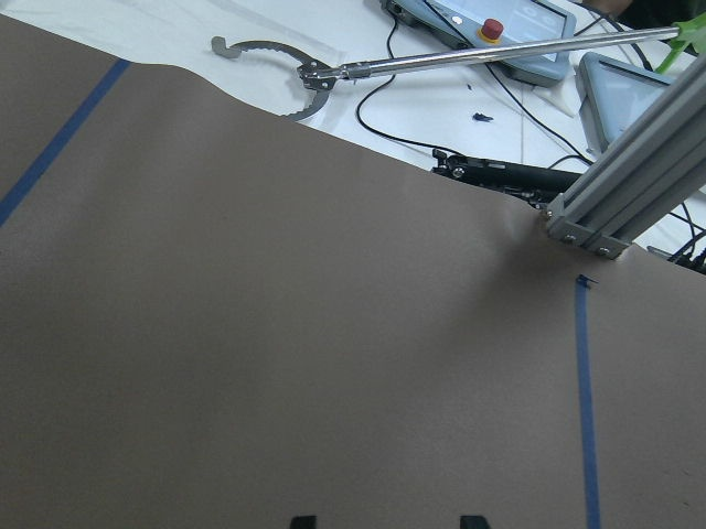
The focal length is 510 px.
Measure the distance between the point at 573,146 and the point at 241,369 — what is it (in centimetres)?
59.6

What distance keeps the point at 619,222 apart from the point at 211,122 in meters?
0.33

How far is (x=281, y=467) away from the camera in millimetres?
276

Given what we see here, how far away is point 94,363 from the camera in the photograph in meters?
0.28

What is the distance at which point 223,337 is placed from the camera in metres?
0.31

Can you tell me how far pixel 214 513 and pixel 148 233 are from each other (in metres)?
0.17

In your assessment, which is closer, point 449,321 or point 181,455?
point 181,455

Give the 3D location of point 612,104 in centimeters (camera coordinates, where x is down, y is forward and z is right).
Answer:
(-24.0, 75.1, 38.0)

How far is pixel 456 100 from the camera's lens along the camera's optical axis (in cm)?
68.6

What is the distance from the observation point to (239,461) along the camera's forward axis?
27.2 centimetres

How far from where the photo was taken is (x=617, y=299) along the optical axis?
42.0cm

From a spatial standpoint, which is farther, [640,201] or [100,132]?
[640,201]

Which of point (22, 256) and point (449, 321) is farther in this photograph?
point (449, 321)

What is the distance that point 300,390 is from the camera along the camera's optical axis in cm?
30.2

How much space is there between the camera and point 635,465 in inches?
13.53

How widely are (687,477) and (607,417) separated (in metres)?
0.07

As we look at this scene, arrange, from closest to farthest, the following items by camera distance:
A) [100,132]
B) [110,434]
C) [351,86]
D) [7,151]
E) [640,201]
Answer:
[110,434] → [7,151] → [100,132] → [640,201] → [351,86]

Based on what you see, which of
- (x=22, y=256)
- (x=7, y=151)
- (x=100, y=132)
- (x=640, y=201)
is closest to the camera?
(x=22, y=256)

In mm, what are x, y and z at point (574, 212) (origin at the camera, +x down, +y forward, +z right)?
(-44, 407, 175)

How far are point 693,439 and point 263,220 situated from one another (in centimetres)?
34.7

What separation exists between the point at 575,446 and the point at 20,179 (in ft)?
1.30

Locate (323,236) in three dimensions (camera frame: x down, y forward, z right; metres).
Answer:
(-0.022, 0.368, -0.021)

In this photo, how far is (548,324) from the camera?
0.39 meters
